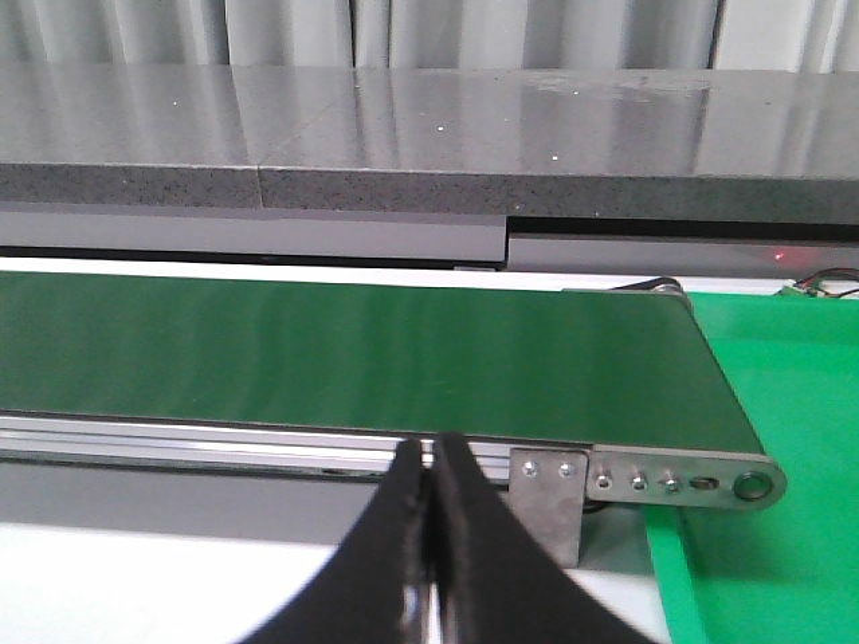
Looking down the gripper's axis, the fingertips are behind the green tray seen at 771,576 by 13.8 centimetres.
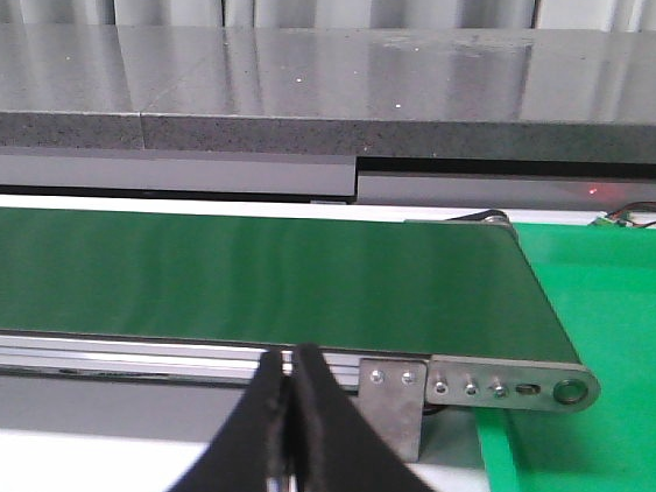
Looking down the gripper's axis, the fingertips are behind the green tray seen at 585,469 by 13.8 centimetres.
